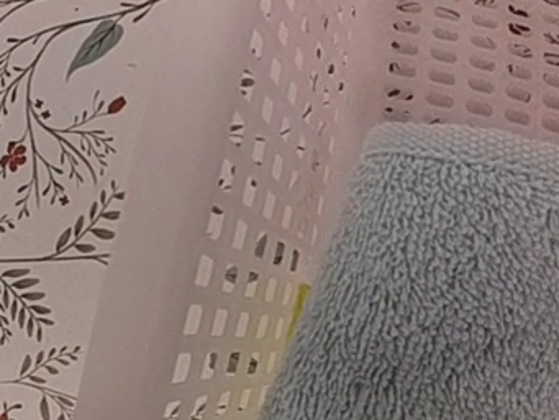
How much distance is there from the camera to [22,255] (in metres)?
0.210

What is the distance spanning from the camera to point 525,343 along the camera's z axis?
3.45 inches

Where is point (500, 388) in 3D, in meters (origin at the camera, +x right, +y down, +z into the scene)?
(0.038, 0.030, 0.087)

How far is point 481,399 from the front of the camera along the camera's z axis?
87mm

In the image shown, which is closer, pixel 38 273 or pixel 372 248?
pixel 372 248

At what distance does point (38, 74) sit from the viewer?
0.225 m

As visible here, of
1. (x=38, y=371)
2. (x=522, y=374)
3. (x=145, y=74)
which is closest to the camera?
(x=522, y=374)

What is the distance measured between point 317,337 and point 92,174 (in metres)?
0.148

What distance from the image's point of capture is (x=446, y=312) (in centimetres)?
9.0

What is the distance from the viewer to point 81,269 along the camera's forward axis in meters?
0.208

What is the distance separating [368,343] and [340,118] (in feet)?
0.393

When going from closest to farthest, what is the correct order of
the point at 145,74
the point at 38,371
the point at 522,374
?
1. the point at 522,374
2. the point at 38,371
3. the point at 145,74

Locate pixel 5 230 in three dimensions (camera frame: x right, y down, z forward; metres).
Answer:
(-0.113, 0.009, 0.213)

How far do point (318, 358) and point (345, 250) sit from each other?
20mm

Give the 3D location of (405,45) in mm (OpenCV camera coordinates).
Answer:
(52, -65, 214)

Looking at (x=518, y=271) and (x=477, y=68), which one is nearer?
(x=518, y=271)

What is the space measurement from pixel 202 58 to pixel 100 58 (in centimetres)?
13.7

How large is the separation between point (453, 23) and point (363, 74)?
45 mm

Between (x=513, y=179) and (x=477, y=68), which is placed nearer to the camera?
(x=513, y=179)

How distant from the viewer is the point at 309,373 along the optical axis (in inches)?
3.71

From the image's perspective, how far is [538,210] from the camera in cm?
9.1

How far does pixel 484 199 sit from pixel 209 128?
0.052 m

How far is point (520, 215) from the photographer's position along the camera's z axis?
0.300 feet
